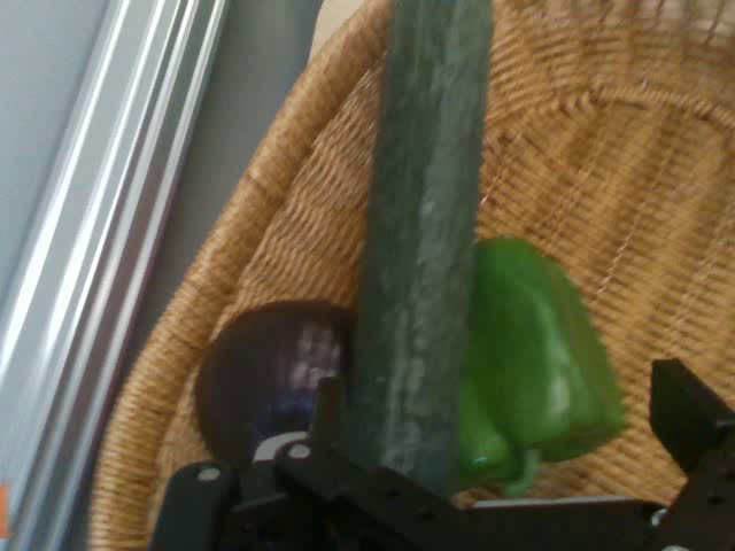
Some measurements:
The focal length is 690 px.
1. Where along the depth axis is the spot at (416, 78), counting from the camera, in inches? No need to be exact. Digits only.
7
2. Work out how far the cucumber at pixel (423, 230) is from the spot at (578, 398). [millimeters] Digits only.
64
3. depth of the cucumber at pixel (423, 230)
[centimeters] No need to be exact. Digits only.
18
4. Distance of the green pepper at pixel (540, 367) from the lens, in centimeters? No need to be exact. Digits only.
19
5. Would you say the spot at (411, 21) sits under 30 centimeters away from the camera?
Yes
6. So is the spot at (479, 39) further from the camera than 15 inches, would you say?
No
